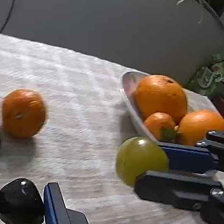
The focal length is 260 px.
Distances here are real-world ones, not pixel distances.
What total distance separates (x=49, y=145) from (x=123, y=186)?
0.263 feet

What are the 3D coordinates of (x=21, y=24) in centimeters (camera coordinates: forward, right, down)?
(60.0, -21.7, -22.6)

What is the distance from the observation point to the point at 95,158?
9.60 inches

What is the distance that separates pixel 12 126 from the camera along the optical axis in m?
0.190

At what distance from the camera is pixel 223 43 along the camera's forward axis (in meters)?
1.031

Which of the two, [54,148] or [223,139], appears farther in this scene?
[54,148]

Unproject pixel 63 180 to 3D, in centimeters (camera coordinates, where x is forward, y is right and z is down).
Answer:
(20.1, -3.7, 5.5)

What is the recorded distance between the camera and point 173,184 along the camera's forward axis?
0.461 feet

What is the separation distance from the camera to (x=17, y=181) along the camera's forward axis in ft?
0.373

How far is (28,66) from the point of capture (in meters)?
0.294

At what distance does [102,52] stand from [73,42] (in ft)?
0.354

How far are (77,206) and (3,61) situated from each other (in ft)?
0.601

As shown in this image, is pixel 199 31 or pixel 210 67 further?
pixel 210 67

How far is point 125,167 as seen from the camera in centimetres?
15.0

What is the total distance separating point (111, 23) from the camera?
0.726 m

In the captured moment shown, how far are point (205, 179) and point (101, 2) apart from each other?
2.031ft

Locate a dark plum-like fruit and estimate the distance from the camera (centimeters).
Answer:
(19, 209), 10.6 centimeters

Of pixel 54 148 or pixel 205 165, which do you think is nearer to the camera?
pixel 205 165
